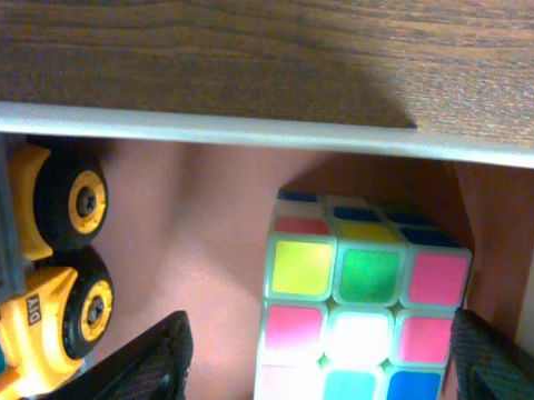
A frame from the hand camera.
How far ahead, along the approach direction, is the yellow disc near (89, 182) from the gripper fingers? Use inches.
Answer:
1.3
Give the along-axis distance from the fingertip plane to the yellow toy truck. Use inches.
Answer:
0.9
how far r the fingers from the multicoloured puzzle cube
Use inches.
Answer:
0.8
Should the end effector go left or right so it's aligned with the yellow toy truck?
Answer:
left
What two moves in the plane normal to the approach direction would put the TCP in line with the yellow disc near (89, 182)? Use inches.
Answer:
left 2.8 and up 1.1
